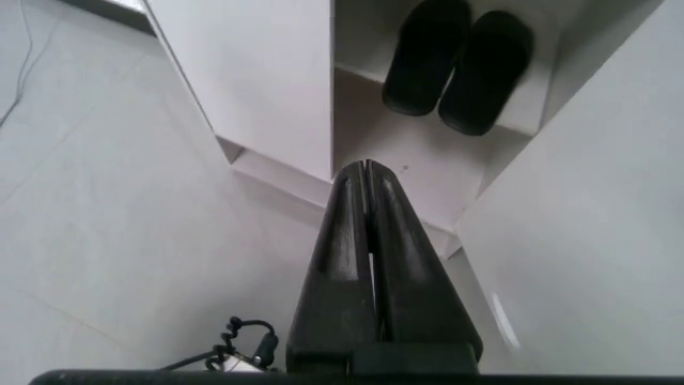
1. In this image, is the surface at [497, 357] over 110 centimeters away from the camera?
no
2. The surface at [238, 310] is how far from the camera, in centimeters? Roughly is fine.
around 71 centimeters
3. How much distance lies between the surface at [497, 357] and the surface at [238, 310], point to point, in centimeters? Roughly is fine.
around 50 centimeters
